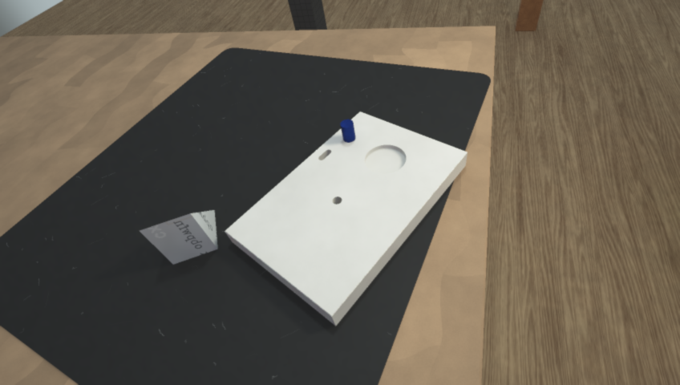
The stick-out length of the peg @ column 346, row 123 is 21 mm.
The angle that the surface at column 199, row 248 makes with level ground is 90 deg.
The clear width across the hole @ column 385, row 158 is 42 mm.
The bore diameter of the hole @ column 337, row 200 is 9 mm.
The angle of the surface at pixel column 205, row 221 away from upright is 0 deg.
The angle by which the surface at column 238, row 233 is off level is 0 deg.
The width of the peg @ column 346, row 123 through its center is 14 mm.
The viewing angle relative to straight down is 42 deg.
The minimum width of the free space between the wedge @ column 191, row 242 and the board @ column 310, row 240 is 15 mm.
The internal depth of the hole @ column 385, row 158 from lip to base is 5 mm.
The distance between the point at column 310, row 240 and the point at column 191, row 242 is 112 mm.
